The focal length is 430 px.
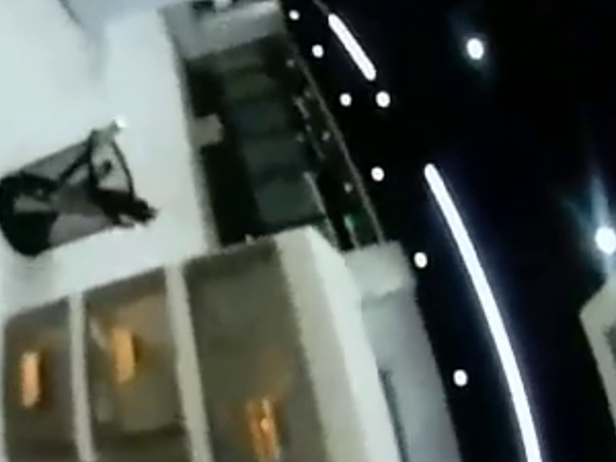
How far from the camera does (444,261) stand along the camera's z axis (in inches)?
193.46

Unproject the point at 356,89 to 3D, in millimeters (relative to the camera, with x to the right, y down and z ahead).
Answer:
(661, -1839, 5417)

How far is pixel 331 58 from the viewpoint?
549.1 cm

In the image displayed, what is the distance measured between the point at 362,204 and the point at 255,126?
5.791 feet

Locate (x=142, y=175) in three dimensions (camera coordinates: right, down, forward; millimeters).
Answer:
(-298, -110, 757)

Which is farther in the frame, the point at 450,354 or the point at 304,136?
the point at 304,136

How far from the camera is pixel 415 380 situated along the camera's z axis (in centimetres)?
502.7

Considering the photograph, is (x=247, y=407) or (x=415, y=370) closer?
(x=247, y=407)

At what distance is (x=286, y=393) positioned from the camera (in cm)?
20.8

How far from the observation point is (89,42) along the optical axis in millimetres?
637

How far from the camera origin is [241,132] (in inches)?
227.49

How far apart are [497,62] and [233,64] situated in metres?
4.100

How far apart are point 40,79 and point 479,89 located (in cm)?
349.3

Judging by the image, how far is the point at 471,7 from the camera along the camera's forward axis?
3.012 m

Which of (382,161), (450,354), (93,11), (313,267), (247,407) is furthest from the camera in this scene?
(382,161)

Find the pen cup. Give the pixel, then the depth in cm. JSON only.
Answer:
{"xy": [66, 198], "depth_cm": 29.9}

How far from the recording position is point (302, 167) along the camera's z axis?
564.6 cm

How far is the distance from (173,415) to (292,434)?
0.065 metres
